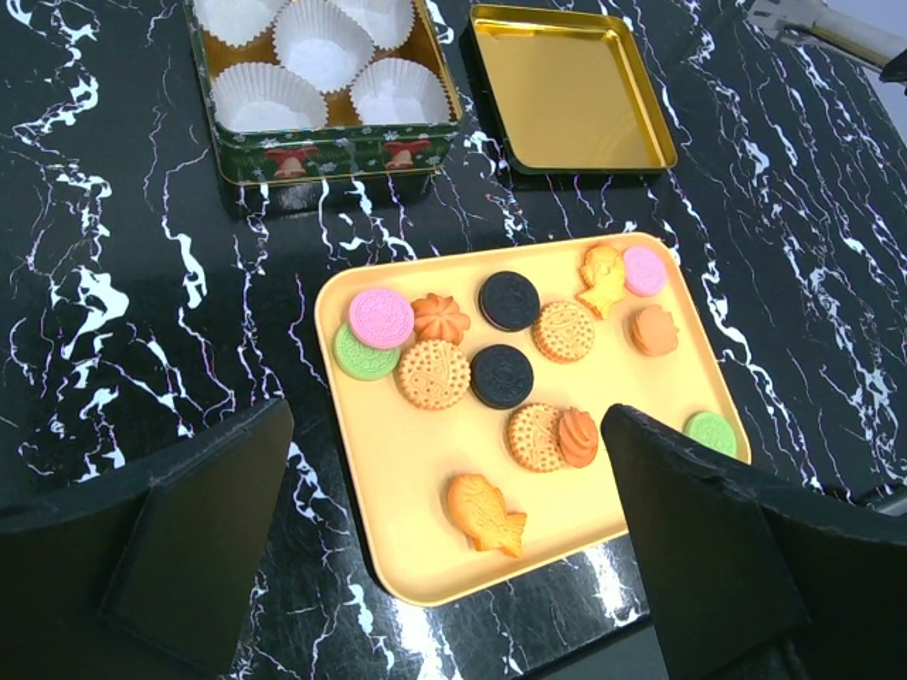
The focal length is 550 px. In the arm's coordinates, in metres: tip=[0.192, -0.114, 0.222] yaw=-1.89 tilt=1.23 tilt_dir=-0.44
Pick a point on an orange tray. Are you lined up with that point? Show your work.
Orange tray: pixel (404, 449)
Where the gripper would land if lowered vertically: (344, 487)
Gap right in the image ≈ 0.036 m
Gap up in the image ≈ 0.025 m
Image right, in the arm's axes = (cos(yaw), sin(yaw)) = (cos(-1.89), sin(-1.89)) = (-0.314, -0.949)
Image up, in the arm's axes = (-sin(yaw), cos(yaw)) = (0.949, -0.314)
Move = gap right × image right + gap up × image up = 0.036 × (-0.314, -0.949) + 0.025 × (0.949, -0.314) = (0.012, -0.042) m
Goal = tip + move = (0.192, -0.114) + (0.012, -0.042) = (0.204, -0.156) m
Length of the move = √(0.012² + (-0.042)²) = 0.044 m
Lined up (within 0.02 m)? 0.044 ≥ 0.02, so no
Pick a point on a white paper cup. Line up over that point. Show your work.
White paper cup: pixel (260, 98)
Where the gripper would land if lowered vertically: (344, 487)
Gap right in the image ≈ -0.083 m
Gap up in the image ≈ 0.266 m
Image right, in the arm's axes = (cos(yaw), sin(yaw)) = (cos(-1.89), sin(-1.89)) = (-0.314, -0.949)
Image up, in the arm's axes = (-sin(yaw), cos(yaw)) = (0.949, -0.314)
Move = gap right × image right + gap up × image up = -0.083 × (-0.314, -0.949) + 0.266 × (0.949, -0.314) = (0.278, -0.005) m
Goal = tip + move = (0.192, -0.114) + (0.278, -0.005) = (0.470, -0.119) m
Length of the move = √(0.278² + (-0.005)²) = 0.278 m
Lined up before moving (within 0.02 m)? 0.278 ≥ 0.02, so no
